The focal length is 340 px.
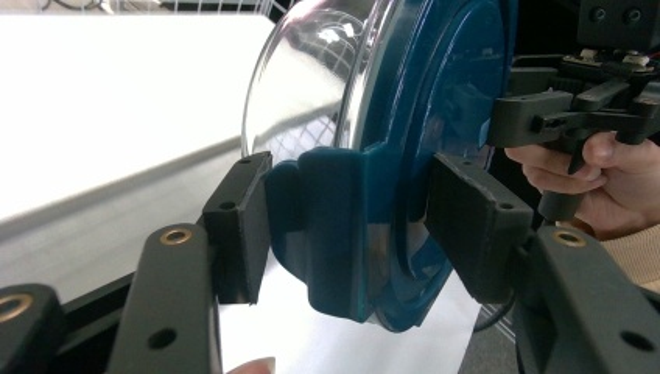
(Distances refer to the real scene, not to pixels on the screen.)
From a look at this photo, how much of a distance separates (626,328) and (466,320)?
1.612ft

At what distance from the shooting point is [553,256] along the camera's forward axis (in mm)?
66

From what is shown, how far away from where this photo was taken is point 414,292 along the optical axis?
0.141 m

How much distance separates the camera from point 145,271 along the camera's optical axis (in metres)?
0.064

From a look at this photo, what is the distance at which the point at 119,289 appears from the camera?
72mm

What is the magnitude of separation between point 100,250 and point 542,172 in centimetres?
39.2

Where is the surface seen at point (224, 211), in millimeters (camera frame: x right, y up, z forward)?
(-25, -6, 79)

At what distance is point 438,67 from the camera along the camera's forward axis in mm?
98

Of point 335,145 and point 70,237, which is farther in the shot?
point 70,237

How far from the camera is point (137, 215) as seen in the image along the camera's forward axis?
36.3 cm

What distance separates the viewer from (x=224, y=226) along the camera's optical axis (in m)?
0.079

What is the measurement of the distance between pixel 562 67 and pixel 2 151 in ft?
1.667

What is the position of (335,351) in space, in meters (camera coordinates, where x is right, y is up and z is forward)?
(0.006, -0.182, 0.373)

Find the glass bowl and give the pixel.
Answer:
[312,86]

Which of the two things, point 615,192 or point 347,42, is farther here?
point 615,192

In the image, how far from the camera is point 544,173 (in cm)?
24.5

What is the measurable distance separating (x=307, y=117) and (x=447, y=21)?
0.176 feet

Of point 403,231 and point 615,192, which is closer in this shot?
point 403,231
